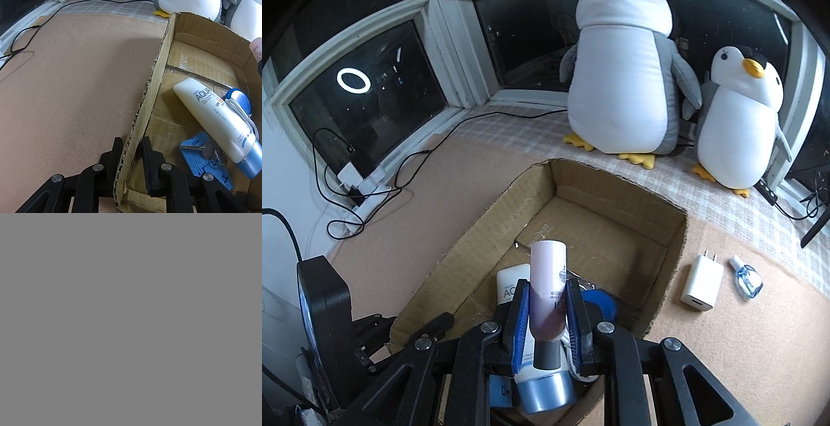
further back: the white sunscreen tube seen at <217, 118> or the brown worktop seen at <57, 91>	the brown worktop
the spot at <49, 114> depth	5.8 inches
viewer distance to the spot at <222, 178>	4.0 inches
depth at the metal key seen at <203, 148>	4.6 inches
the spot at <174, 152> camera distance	4.9 inches
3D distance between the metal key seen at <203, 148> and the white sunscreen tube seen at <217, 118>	1.3 inches
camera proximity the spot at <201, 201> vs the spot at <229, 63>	the spot at <201, 201>
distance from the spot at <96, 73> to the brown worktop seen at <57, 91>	2.3 inches
